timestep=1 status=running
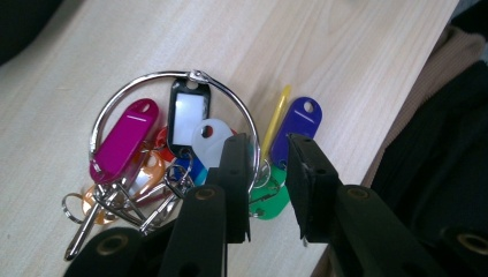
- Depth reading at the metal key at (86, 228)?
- Looking through the camera, the metal key at (86, 228) is about 5.2 in away.
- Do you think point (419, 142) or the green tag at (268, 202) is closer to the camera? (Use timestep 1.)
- Checking point (419, 142) against the green tag at (268, 202), the one with less depth is the green tag at (268, 202).
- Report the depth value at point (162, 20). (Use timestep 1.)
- Point (162, 20) is at a depth of 5.4 in.
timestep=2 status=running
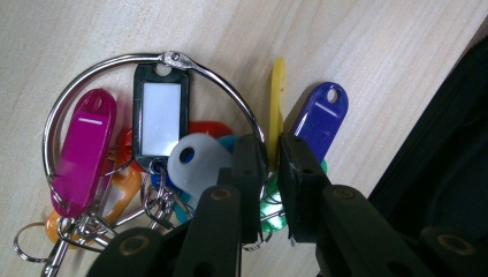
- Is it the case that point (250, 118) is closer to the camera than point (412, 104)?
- yes
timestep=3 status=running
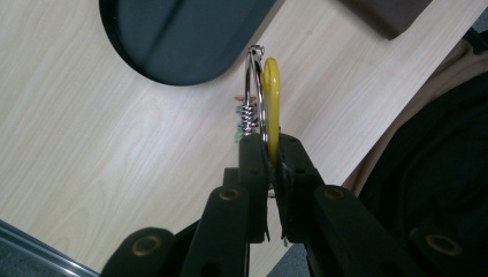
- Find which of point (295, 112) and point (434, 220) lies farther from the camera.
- Between point (295, 112) and point (434, 220), the greater distance from the camera belongs to point (434, 220).
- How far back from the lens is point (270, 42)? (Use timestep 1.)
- The camera sees point (270, 42) at a depth of 5.9 in.
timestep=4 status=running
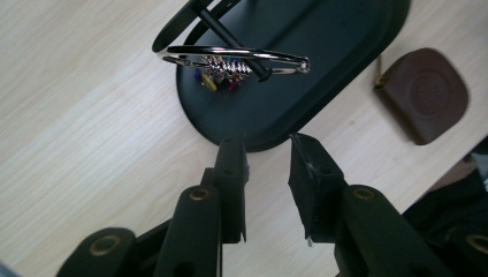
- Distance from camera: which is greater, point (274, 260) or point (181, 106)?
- Of point (274, 260) and point (181, 106), the one farther from the camera is point (274, 260).
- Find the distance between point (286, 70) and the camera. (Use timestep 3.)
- In camera coordinates, point (286, 70) has a depth of 11.6 in.
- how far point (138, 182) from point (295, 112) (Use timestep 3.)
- The Euclidean distance from point (138, 182) to point (295, 112) measures 8.4 in.
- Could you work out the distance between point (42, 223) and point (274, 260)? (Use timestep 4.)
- The Euclidean distance from point (42, 223) to point (274, 260) measures 10.8 in.
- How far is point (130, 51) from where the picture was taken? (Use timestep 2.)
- The distance between the lens and point (130, 51) is 3.8 in.
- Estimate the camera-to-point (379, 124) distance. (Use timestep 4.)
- Point (379, 124) appears at a camera distance of 12.7 in.
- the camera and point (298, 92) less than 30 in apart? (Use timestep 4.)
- yes
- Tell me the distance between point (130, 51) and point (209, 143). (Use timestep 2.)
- distance from point (130, 51) to point (209, 143) is roughly 1.9 in
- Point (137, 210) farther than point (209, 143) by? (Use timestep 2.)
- The difference in camera distance, point (137, 210) minus point (209, 143), is 1.1 in.
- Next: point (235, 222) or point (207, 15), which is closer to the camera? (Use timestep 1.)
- Comparing point (235, 222) with point (207, 15), the nearer to the camera is point (235, 222).
